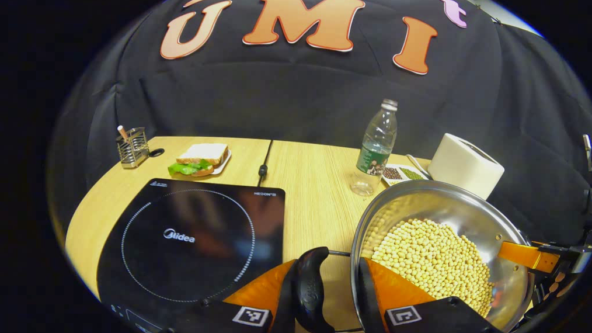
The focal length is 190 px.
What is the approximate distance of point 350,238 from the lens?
24.9 cm

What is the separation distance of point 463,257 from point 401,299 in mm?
169

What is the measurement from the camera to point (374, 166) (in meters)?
0.307

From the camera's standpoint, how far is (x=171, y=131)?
2.187 feet

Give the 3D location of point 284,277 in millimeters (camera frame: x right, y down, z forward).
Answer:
(-11, 85, 107)

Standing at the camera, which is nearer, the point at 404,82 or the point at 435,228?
the point at 435,228

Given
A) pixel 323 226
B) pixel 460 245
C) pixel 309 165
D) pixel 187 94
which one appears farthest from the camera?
pixel 187 94

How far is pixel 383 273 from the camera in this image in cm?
9.3

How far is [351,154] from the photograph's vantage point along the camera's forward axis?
55.9 centimetres

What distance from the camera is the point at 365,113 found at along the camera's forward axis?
594mm

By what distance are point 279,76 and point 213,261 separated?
0.591 metres

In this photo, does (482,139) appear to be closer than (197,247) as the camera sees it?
No

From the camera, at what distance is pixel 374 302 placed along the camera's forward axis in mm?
63

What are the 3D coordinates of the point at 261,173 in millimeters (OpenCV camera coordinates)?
(-74, 17, 390)

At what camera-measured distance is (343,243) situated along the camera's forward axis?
0.241 metres

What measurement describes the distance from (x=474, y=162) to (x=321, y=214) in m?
0.337

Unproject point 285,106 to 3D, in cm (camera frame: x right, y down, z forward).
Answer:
(-4.2, -23.0, 60.5)

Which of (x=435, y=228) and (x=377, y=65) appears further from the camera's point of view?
(x=377, y=65)

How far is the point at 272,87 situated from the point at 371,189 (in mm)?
479

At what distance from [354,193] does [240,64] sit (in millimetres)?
580

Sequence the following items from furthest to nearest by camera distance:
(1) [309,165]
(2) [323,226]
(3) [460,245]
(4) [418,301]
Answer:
(1) [309,165] → (2) [323,226] → (3) [460,245] → (4) [418,301]

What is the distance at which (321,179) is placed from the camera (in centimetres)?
40.6

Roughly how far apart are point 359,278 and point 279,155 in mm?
453
